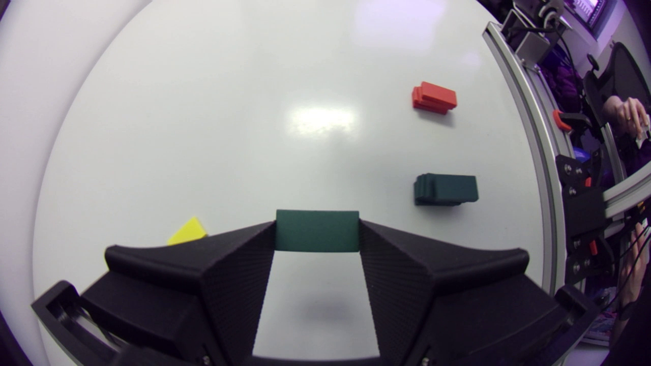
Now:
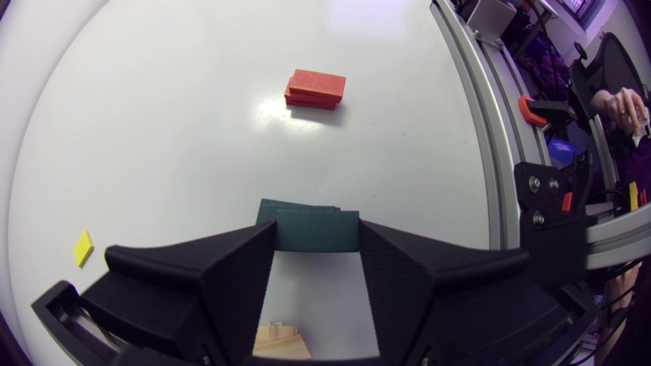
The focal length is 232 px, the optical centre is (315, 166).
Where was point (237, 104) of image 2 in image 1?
[372, 103]
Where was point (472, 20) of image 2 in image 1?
[519, 51]
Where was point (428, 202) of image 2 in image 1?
[507, 183]
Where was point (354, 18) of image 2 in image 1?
[436, 42]
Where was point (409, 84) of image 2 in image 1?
[484, 99]
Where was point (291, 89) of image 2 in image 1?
[423, 96]
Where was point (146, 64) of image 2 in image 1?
[251, 56]
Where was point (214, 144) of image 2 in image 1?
[361, 134]
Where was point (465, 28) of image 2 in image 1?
[515, 57]
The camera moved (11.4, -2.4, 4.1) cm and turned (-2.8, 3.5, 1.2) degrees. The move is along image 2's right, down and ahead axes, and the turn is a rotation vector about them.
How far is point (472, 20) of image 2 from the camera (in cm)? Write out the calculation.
Same point in image 1: (519, 51)
Lens distortion: too large to triangulate
Estimated depth ≈ 18.4 cm
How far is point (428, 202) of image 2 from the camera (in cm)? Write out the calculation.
Same point in image 1: (507, 183)
Lens distortion: too large to triangulate
Estimated depth ≈ 16.6 cm
